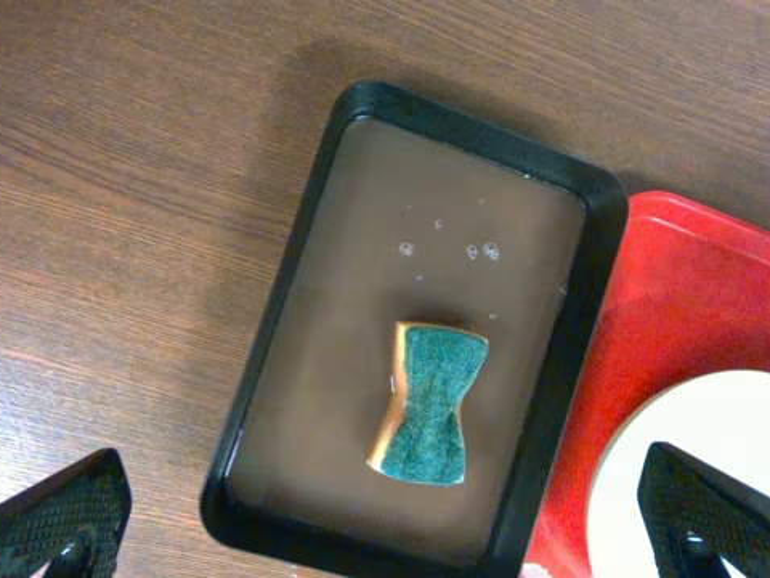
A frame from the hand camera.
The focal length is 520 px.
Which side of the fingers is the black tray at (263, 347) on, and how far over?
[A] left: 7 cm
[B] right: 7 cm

[A] left: 7 cm

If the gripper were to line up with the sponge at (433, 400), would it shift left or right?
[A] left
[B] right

[B] right

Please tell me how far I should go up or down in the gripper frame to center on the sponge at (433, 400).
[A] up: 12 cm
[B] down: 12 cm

[B] down: 12 cm

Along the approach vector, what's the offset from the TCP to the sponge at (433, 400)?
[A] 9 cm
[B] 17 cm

[B] 17 cm

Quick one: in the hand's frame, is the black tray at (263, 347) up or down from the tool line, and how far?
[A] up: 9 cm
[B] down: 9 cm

[B] down: 9 cm

